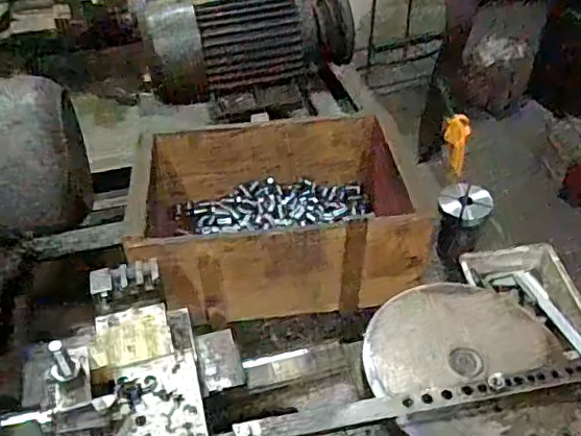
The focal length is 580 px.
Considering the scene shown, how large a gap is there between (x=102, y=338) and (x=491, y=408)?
364mm

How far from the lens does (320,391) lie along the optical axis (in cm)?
57.7

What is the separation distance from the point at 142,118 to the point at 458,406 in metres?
0.891

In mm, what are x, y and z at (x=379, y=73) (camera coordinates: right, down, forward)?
(183, -298, 1210)

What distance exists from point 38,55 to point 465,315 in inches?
39.43

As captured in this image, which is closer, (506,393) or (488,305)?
(506,393)

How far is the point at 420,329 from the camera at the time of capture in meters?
0.574

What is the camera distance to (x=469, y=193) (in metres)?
0.795

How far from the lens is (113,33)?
1163 mm

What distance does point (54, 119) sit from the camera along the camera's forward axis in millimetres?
660

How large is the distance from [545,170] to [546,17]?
0.657 meters

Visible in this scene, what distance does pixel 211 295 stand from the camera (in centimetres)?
70.6

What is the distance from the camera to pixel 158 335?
1.845 feet

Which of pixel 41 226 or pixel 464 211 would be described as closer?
pixel 41 226

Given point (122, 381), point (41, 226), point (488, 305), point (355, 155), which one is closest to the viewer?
point (122, 381)

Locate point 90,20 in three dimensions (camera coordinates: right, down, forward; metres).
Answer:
(-0.399, -0.394, 1.157)

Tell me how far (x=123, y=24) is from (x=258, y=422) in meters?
0.929

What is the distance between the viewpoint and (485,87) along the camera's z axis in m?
2.396

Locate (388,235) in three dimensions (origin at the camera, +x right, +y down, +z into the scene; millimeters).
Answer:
(117, 21, 702)

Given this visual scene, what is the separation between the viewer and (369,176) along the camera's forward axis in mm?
884

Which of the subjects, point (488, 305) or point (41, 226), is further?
point (41, 226)

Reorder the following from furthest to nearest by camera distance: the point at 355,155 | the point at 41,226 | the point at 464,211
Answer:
the point at 355,155
the point at 464,211
the point at 41,226

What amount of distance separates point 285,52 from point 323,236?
1.554 ft
